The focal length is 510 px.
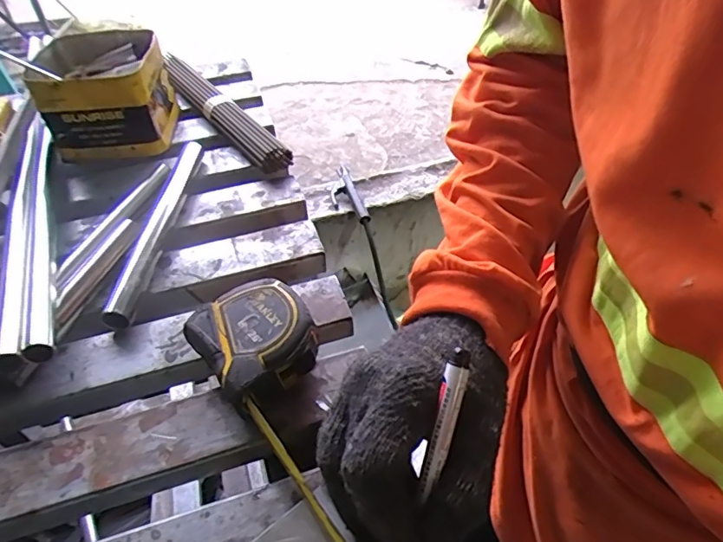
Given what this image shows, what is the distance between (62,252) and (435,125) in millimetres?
1508

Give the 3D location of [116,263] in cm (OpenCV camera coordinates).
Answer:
(-20.4, -0.6, 42.4)

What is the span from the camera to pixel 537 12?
319 millimetres

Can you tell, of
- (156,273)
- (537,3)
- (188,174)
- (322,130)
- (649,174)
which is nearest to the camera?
(649,174)

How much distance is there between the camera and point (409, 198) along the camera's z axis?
1.319m

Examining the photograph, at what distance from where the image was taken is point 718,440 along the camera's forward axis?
23.0 centimetres

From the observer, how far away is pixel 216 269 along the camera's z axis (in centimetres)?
42.8

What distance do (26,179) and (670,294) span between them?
0.540 m

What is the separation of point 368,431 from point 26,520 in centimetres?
21.6

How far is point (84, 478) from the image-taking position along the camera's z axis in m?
0.306

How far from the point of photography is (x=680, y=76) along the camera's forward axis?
0.191 metres

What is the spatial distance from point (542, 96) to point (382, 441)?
0.244 metres

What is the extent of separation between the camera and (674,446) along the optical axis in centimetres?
25.5

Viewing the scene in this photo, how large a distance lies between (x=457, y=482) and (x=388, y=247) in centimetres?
116.4

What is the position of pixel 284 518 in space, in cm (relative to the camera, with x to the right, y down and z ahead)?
(-4.3, 13.9, 28.6)

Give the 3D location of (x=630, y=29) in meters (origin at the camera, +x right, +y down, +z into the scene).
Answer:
(0.115, -0.103, 0.217)

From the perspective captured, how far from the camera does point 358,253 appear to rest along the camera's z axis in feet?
4.455

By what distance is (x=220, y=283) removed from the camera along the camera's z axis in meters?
0.424

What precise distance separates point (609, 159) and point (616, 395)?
0.436 feet

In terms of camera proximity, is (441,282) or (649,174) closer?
(649,174)

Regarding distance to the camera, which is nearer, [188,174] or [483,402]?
[483,402]

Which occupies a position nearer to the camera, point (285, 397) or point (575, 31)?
point (575, 31)

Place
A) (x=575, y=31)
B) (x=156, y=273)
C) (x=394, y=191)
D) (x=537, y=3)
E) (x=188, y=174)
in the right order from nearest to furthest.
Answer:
(x=575, y=31) → (x=537, y=3) → (x=156, y=273) → (x=188, y=174) → (x=394, y=191)
